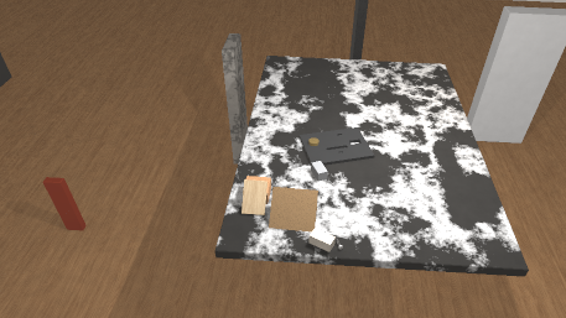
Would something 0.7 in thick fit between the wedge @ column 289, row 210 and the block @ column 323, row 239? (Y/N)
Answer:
N.
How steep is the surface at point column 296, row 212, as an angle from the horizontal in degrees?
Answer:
39 degrees.
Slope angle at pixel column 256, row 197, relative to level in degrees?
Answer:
44 degrees.
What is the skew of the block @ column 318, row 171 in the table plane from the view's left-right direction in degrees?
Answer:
70 degrees.
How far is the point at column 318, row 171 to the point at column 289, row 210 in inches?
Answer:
7.1 in.
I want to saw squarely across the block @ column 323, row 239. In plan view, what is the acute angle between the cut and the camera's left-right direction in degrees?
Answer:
58 degrees.
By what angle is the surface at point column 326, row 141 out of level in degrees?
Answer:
2 degrees.
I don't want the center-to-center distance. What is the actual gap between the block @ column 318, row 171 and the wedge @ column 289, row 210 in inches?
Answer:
4.4 in.
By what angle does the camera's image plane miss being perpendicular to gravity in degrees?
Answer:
51 degrees.
